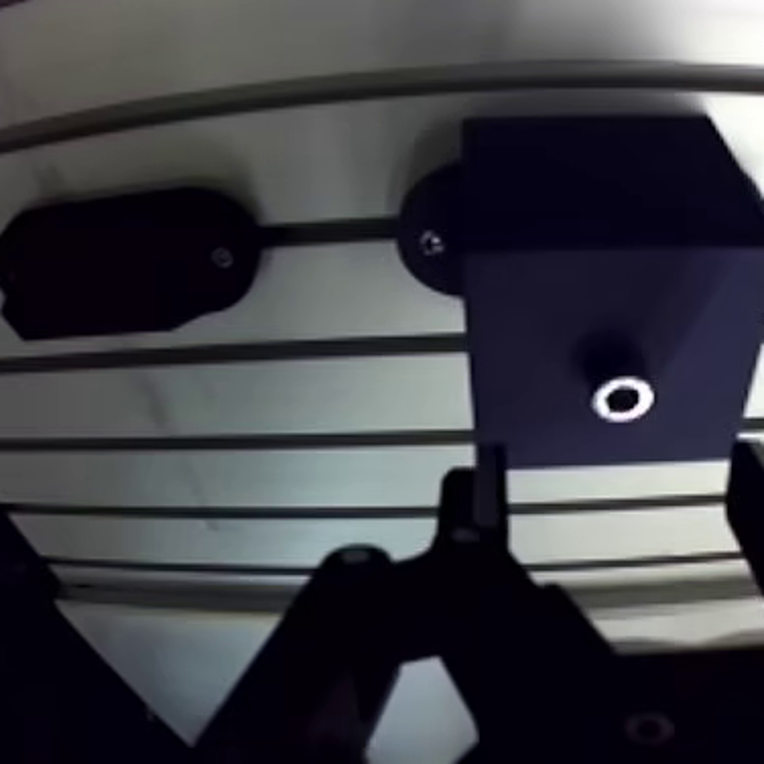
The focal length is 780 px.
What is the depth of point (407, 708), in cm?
49.2
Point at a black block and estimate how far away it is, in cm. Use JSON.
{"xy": [612, 265], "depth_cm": 17.2}
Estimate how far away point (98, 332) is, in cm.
24.6
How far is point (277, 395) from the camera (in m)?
0.298
